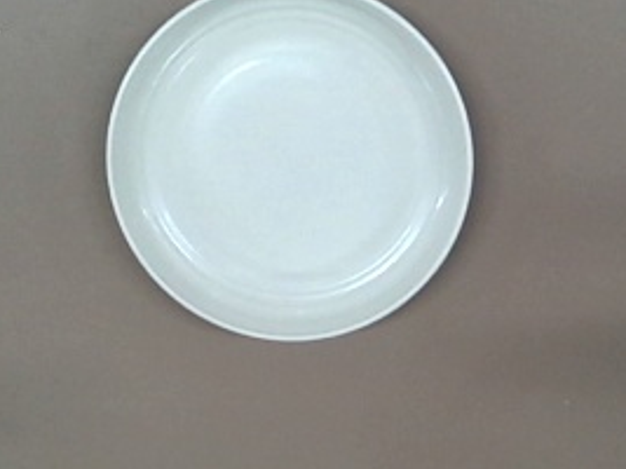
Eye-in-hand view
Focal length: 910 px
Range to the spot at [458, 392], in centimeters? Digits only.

54.5

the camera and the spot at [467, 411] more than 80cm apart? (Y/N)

N

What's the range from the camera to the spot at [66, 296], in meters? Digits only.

0.544

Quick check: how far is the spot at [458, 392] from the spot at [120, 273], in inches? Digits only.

8.4

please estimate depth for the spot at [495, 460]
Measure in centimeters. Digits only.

55.4

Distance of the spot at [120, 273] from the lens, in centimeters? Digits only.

53.9

